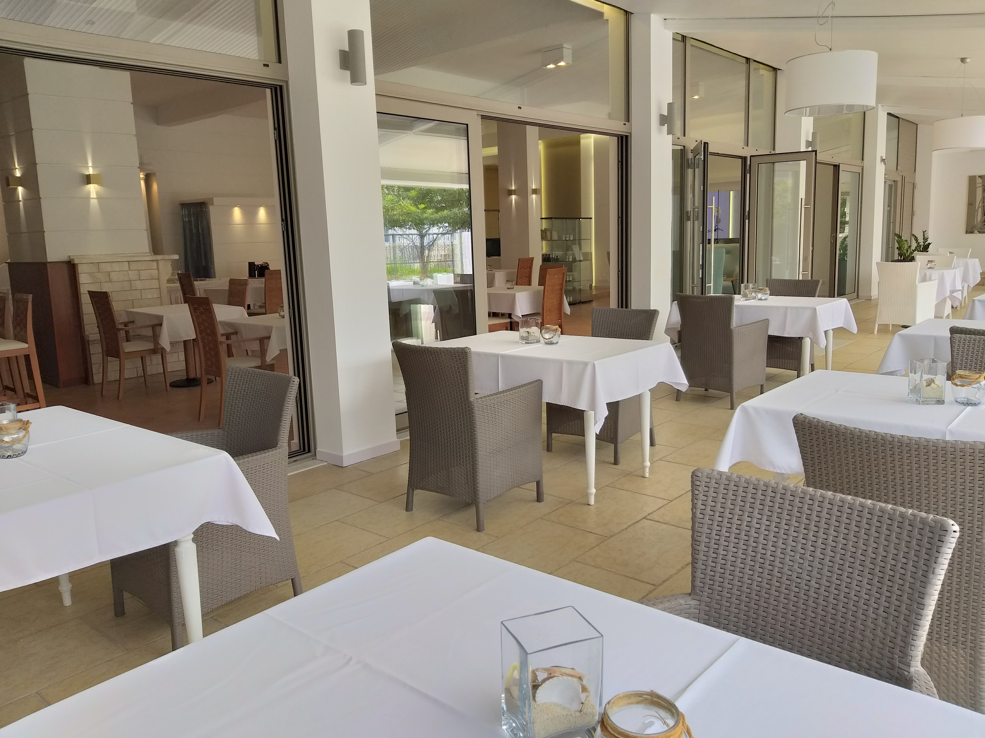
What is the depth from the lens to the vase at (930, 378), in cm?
250.3
